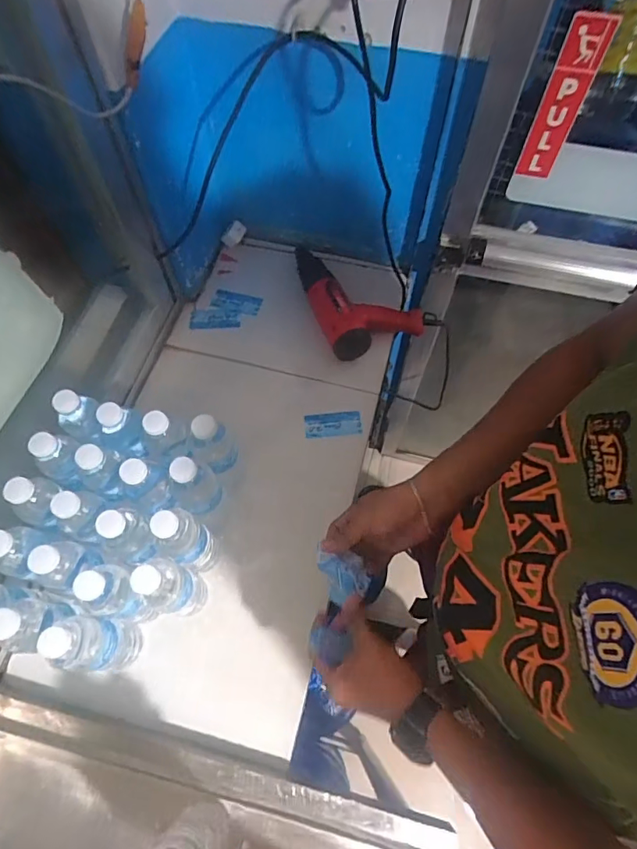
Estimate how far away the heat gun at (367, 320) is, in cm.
93.5
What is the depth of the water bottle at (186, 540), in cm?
64.1
